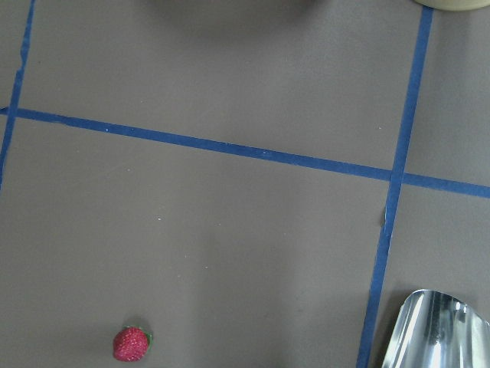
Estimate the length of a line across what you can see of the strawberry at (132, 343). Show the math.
True span ≈ 3.4 cm
Edges: (112, 343), (150, 343)
Span in the image = 150 − 112 = 38 px
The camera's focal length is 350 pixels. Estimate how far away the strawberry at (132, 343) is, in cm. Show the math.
Distance = focal length × true span ÷ span in the image = 350 × 3.4 ÷ 38 = 31.3 cm
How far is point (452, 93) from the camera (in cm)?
31.9
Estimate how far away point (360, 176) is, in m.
0.328
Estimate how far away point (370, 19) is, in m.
0.331
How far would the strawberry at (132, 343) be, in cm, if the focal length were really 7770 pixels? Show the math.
Distance = focal length × true span ÷ span in the image = 7770 × 3.4 ÷ 38 = 695.2 cm
